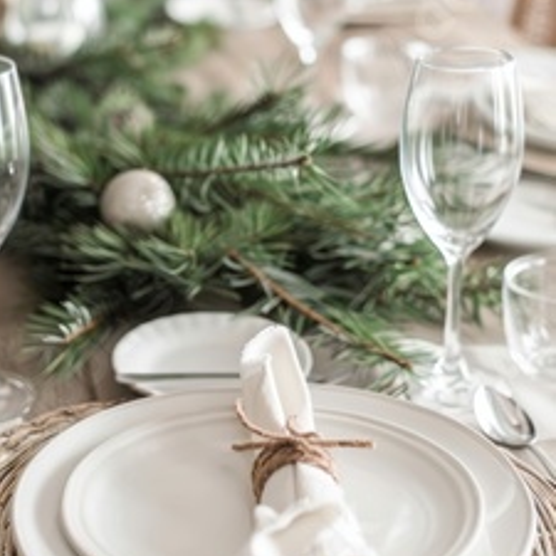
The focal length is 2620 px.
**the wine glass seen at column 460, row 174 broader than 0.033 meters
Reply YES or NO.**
YES

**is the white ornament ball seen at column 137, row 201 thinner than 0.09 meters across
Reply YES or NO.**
YES

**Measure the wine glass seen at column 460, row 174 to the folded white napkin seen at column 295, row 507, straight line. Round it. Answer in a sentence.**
The distance from the wine glass seen at column 460, row 174 to the folded white napkin seen at column 295, row 507 is 0.4 meters.

